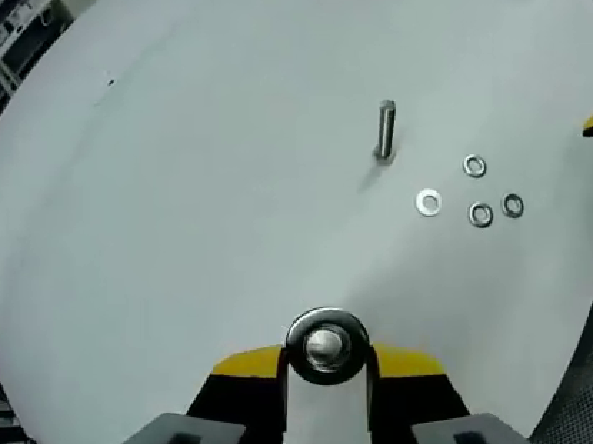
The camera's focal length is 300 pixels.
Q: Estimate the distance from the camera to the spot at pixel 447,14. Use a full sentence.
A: The depth of the spot at pixel 447,14 is 0.259 m.
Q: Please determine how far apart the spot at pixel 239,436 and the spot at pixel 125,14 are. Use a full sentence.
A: The direct distance between the spot at pixel 239,436 and the spot at pixel 125,14 works out to 0.692 m.
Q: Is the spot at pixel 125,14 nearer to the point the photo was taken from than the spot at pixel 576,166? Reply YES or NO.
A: NO
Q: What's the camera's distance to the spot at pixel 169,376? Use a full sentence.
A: Relative to the camera, the spot at pixel 169,376 sits at a depth of 0.198 m.
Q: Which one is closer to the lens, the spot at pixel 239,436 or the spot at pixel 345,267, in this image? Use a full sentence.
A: Looking at the spot at pixel 239,436 and the spot at pixel 345,267, what sits nearer the lens is the spot at pixel 239,436.
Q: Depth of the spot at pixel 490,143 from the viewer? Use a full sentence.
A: Relative to the camera, the spot at pixel 490,143 sits at a depth of 0.203 m.
